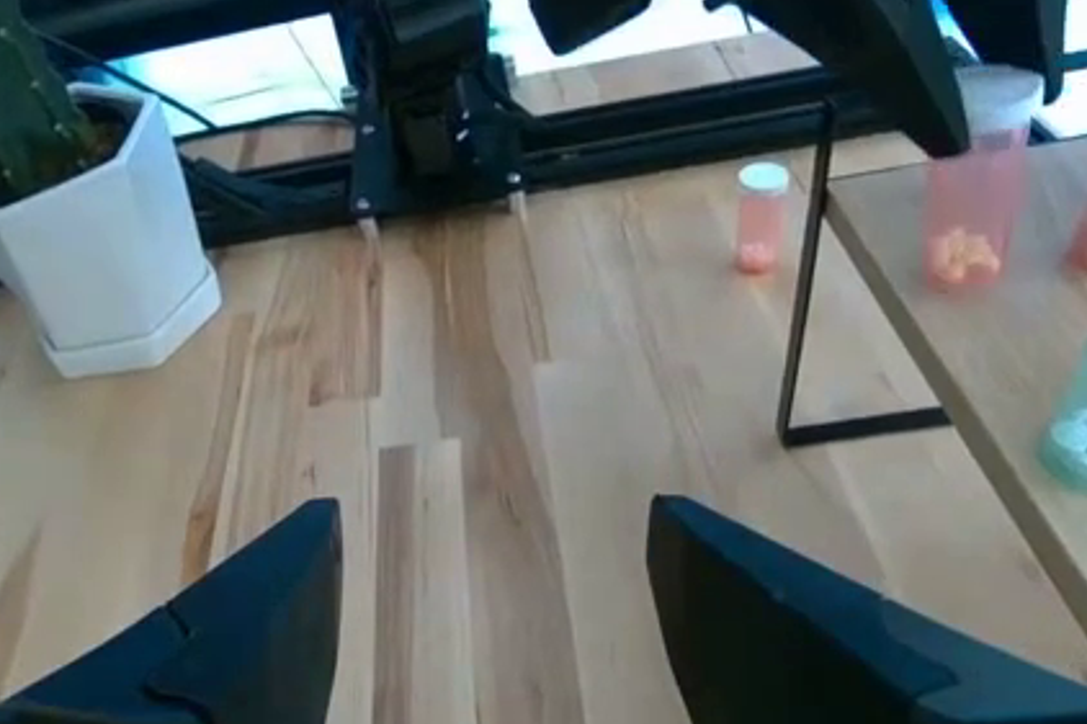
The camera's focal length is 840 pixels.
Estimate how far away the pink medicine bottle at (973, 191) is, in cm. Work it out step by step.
Physical size ≈ 6.7 cm
Edges: (954, 291), (998, 68)
Apparent size = √((998 - 954)² + (291 - 68)²) = 227 px
Depth = focal length · physical size / apparent size = 840 · 6.7 / 227 = 24.8 cm
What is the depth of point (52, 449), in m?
0.505
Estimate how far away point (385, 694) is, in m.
0.360
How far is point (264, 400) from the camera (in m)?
0.504
